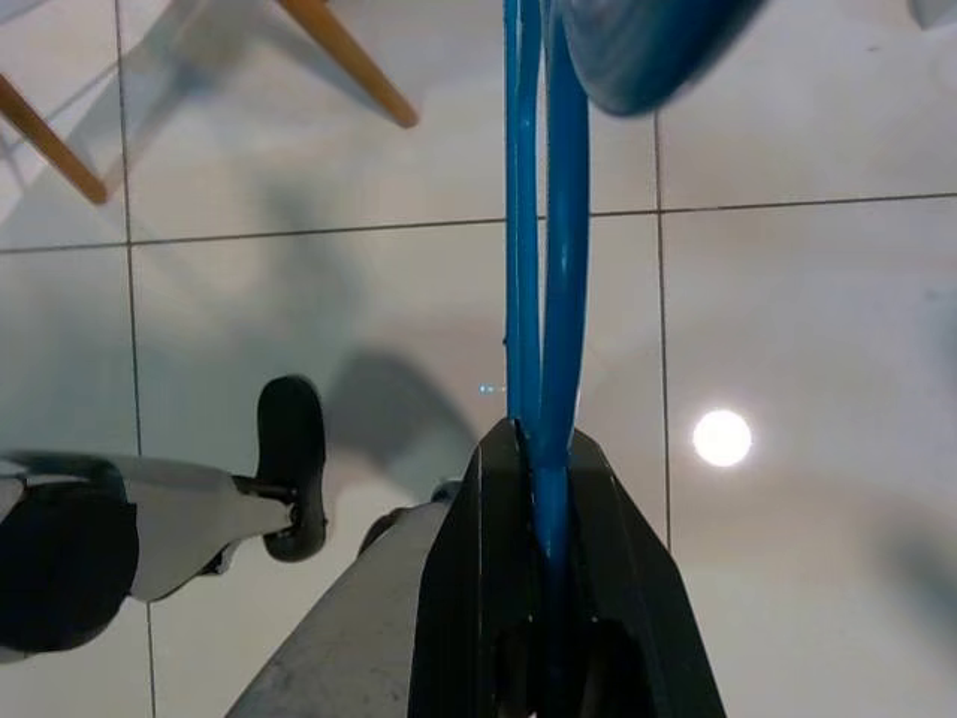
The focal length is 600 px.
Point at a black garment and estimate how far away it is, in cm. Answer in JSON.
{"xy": [68, 537], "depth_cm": 31.1}
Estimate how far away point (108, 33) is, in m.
0.671
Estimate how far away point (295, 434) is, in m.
0.615
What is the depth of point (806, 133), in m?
0.560
